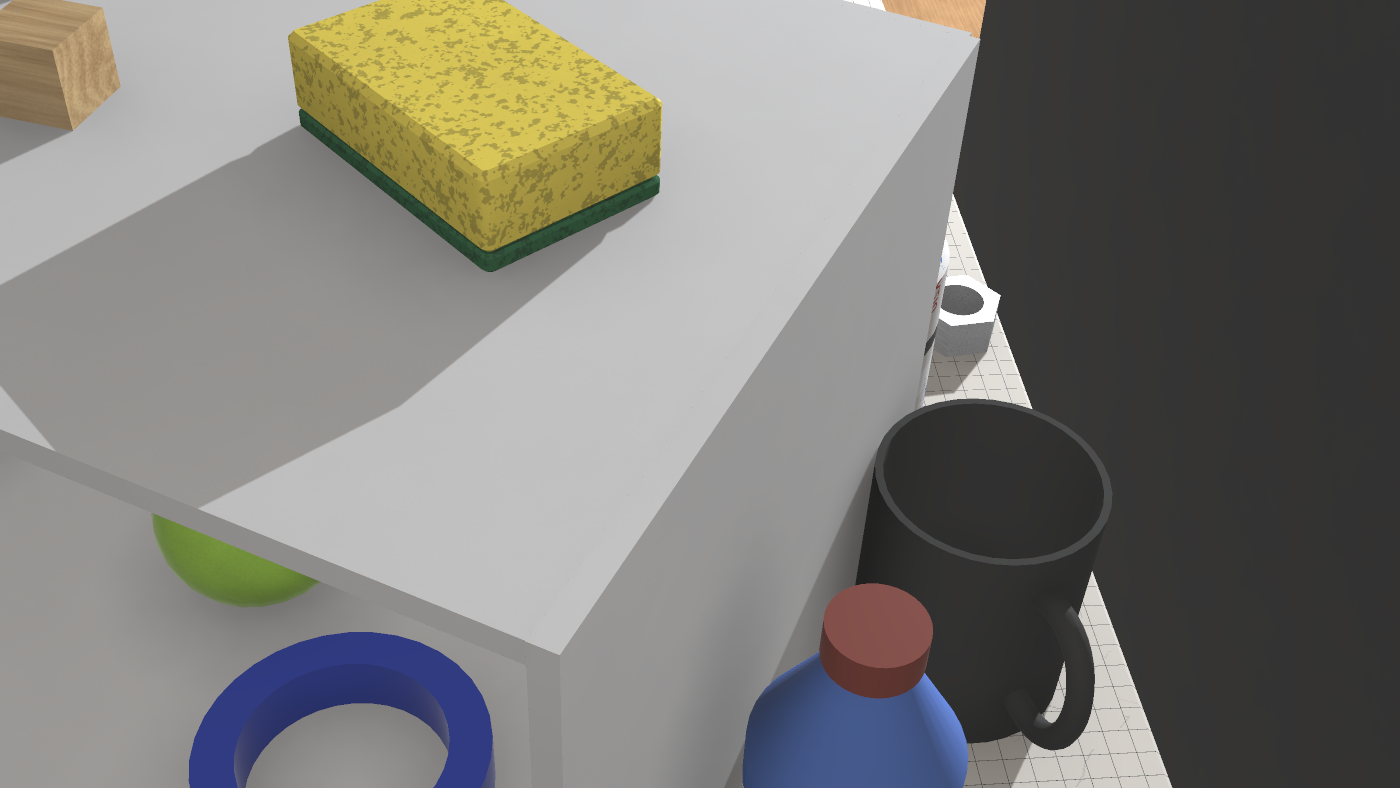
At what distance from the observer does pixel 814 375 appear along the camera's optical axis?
0.467 meters

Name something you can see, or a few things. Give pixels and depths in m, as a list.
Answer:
- mug (983,603): 0.569 m
- sponge (478,121): 0.427 m

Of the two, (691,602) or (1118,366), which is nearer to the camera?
(691,602)

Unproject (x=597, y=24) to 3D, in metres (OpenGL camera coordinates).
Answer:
(-0.034, 0.124, -0.534)

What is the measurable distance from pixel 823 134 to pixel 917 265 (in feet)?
0.288

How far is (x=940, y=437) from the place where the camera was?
0.627 meters

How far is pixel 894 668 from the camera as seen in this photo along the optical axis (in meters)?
0.424

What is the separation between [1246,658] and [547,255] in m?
0.920

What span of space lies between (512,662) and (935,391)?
0.864 feet

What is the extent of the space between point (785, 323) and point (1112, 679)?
0.306m

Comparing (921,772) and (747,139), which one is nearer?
(921,772)

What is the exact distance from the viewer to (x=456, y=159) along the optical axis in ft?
1.361

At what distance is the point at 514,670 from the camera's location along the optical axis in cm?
63.0

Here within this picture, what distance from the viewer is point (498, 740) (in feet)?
1.985

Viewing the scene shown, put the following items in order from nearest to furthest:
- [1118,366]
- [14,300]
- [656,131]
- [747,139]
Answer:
[14,300] → [656,131] → [747,139] → [1118,366]

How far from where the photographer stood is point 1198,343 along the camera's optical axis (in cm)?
127.1

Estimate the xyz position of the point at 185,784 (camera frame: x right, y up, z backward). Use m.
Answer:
(-0.189, -0.144, -0.585)

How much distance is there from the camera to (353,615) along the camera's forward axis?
64.8cm
